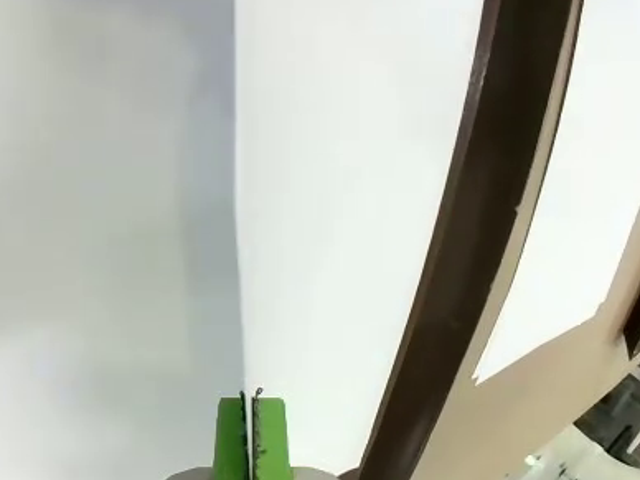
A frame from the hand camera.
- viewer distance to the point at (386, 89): 22 cm
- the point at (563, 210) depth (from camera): 38 cm
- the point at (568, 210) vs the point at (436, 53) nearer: the point at (436, 53)
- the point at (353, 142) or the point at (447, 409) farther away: the point at (447, 409)
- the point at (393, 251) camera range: 27 cm
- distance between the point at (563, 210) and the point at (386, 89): 22 cm
